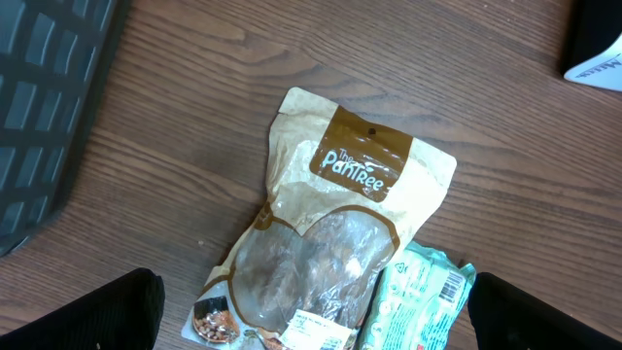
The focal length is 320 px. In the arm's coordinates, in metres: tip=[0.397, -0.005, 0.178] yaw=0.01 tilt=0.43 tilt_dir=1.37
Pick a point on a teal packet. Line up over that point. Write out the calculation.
Teal packet: at (424, 288)
Spot straight below the gripper: (292, 212)
Error right in the picture ~ 0.113 m
Error up in the picture ~ -0.068 m
Picture right, in the arm's axes = (cos(yaw), sin(yaw)) = (cos(0.01), sin(0.01)) = (1.000, 0.010)
Picture up, in the arm's axes = (-sin(yaw), cos(yaw)) = (-0.010, 1.000)
Move = error right * picture right + error up * picture up = 0.113 * (1.000, 0.010) + (-0.068) * (-0.010, 1.000) = (0.114, -0.067) m
New position = tip + move = (0.397, -0.005) + (0.114, -0.067) = (0.511, -0.072) m
Distance to move = sqrt(0.114**2 + (-0.067)**2) = 0.132 m
Lined up before moving (within 0.02 m)? 0.132 >= 0.02, so no
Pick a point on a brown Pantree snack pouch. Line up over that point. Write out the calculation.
Brown Pantree snack pouch: at (357, 179)
Spot straight below the gripper: (292, 212)
Error right in the picture ~ 0.051 m
Error up in the picture ~ 0.025 m
Picture right, in the arm's axes = (cos(yaw), sin(yaw)) = (cos(0.01), sin(0.01)) = (1.000, 0.010)
Picture up, in the arm's axes = (-sin(yaw), cos(yaw)) = (-0.010, 1.000)
Move = error right * picture right + error up * picture up = 0.051 * (1.000, 0.010) + 0.025 * (-0.010, 1.000) = (0.051, 0.026) m
New position = tip + move = (0.397, -0.005) + (0.051, 0.026) = (0.448, 0.021) m
Distance to move = sqrt(0.051**2 + 0.026**2) = 0.057 m
Lined up before moving (within 0.02 m)? 0.057 >= 0.02, so no
